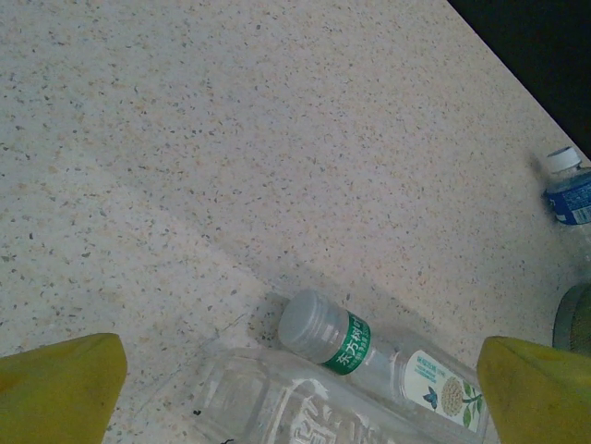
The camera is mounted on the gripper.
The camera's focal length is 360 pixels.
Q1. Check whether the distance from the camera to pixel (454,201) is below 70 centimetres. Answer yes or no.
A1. yes

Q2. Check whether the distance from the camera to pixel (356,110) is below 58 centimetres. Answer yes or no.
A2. yes

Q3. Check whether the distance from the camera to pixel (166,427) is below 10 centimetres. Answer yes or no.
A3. no

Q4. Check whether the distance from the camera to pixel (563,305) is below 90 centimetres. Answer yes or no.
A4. yes

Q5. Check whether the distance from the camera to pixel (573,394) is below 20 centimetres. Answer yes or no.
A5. yes

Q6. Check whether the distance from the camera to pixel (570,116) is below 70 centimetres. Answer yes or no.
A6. yes

